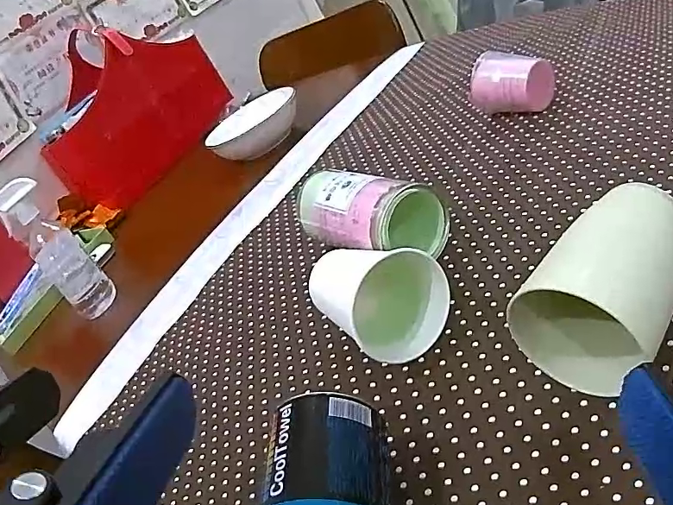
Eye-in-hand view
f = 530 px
(1) Is it left or right that the small pink cup @ (508, 85) needs to move in order to be horizontally centred in the image?
Solution: left
(2) In relation to the white bowl @ (264, 131), is the white paper cup @ (388, 299) right or left in the image?
Solution: right
(3) Is the small pink cup @ (508, 85) too wide for the robot's fingers, which open to 30 mm? Write 1 for yes and 0 for no.
Solution: 1
(4) To bring the small pink cup @ (508, 85) over to the white paper cup @ (388, 299), does the robot need to move it down or up in the image?
Solution: down
(5) From where the camera sits, is the white paper cup @ (388, 299) closer or farther than the red bag @ (163, 96)?
Solution: closer
